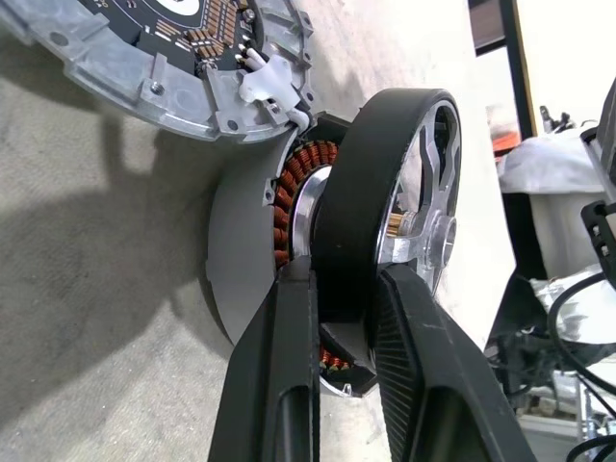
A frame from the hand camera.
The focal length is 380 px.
> Determine the distance from the motor housing at 242,261 to the spoked rotor at 385,192. Use inches.
2 inches
> Say whether the spoked rotor at 385,192 is located less than 7 inches from the camera that shot this.
A. No
B. Yes
B
> Depth of point 187,295 from the viewer?
A. 20 inches
B. 10 inches
C. 5 inches
C
> Find the depth of the motor housing at 242,261. Use inches.
5 inches
> Is point 282,350 or is point 199,215 the farther one from the camera?
A. point 282,350
B. point 199,215
B
> How far apart are point 305,65 and point 114,204 in real space, point to point, in inches?
3 inches
> camera distance: point 593,216 less than point 114,204?
A. Yes
B. No
B
> How far is point 295,125 to point 199,215, in inches?
2 inches
